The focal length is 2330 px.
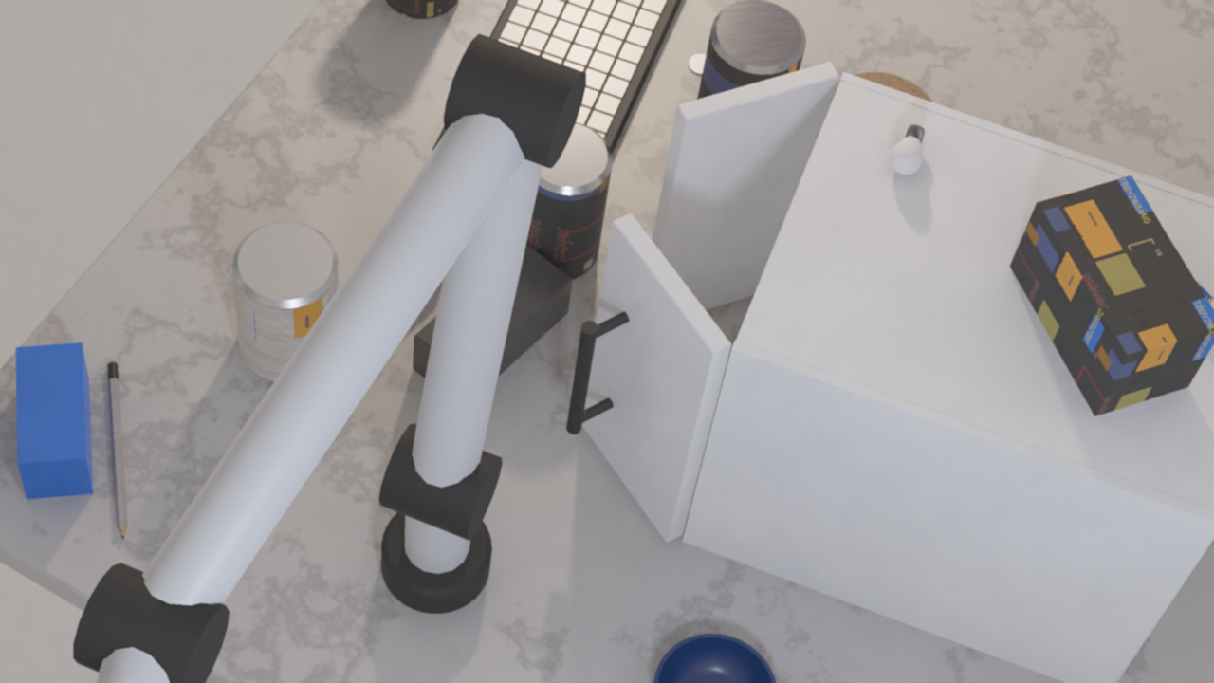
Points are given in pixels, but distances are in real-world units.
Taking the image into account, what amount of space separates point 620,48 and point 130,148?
37.11 inches

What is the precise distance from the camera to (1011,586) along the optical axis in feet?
5.12

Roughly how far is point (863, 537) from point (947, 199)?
0.24m

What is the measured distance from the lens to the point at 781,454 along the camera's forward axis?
5.024ft

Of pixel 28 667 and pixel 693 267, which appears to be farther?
pixel 28 667

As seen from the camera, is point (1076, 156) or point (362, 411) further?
point (362, 411)

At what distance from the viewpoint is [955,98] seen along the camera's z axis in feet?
6.28

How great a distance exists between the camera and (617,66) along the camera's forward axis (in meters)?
1.88

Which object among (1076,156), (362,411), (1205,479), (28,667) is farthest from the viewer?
(28,667)

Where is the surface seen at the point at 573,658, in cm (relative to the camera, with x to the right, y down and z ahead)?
(-2.3, 22.0, 161.5)

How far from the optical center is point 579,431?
64.40 inches

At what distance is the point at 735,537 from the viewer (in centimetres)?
164.0

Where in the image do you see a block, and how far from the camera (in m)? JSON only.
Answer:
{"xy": [53, 420], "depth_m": 1.618}

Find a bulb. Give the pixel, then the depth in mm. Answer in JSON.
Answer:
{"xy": [909, 151], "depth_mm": 1521}

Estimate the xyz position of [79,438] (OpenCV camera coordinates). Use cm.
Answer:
(-36.5, 6.7, 161.3)

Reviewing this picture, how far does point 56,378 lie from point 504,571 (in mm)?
343

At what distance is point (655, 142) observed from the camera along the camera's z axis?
1.86 meters

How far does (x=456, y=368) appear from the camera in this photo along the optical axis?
143.5 centimetres

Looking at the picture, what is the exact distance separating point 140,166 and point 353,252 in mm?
935
